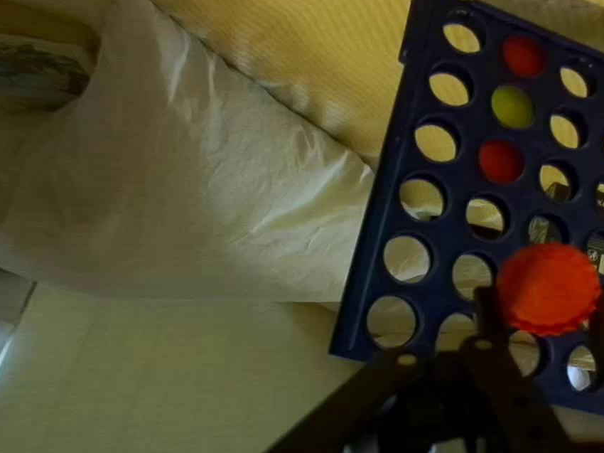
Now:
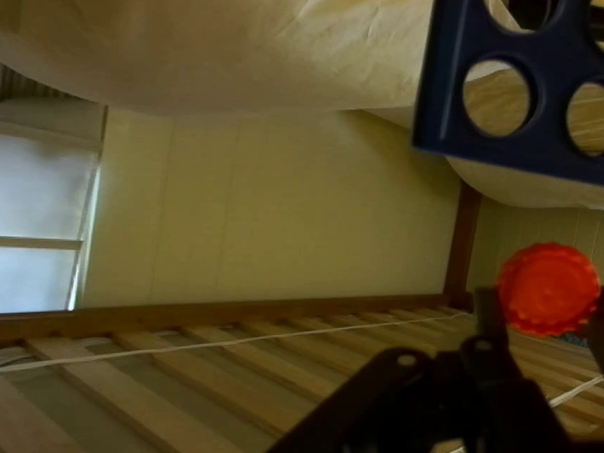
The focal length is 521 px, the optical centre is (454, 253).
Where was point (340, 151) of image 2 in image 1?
[268, 333]
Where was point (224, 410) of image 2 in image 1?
out of view
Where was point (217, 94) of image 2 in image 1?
[165, 286]
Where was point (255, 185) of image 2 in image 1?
[174, 365]
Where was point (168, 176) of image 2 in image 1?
[82, 353]
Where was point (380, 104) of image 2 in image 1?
[312, 300]
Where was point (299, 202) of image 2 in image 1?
[218, 383]
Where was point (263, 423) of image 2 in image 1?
out of view
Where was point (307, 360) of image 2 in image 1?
out of view
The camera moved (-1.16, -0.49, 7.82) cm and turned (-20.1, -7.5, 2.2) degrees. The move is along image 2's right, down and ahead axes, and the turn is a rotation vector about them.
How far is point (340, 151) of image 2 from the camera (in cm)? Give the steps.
In image 1: (268, 333)
Lens distortion: small
Corrected for the turn = (268, 333) rotated by (20.1, 7.5, -2.2) degrees = (341, 154)
Disparity in y = 154 − 151 = 3 px, too small to triangulate
Depth ≈ 166.9 cm
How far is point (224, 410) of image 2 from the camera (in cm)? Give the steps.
In image 1: out of view, so can't triangulate
Depth ≈ 85.0 cm
